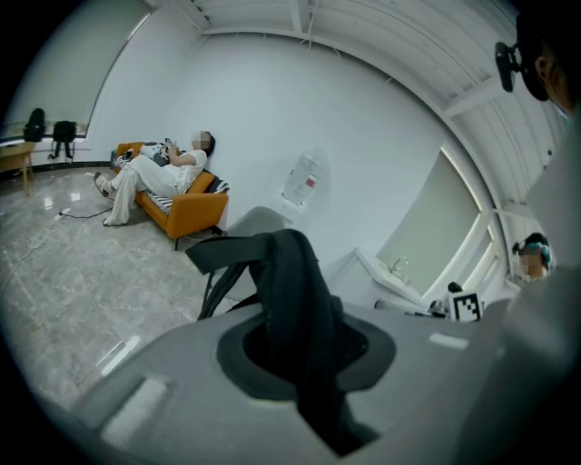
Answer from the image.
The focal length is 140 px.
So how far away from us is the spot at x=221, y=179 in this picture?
138.5 centimeters
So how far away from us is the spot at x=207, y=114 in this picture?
120.1 centimeters
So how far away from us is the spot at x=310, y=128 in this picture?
117.6 centimeters
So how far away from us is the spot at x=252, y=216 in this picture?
89.0 centimeters
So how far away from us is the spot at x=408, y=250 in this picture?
137.4 centimeters
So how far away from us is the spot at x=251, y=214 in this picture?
87.6 centimeters
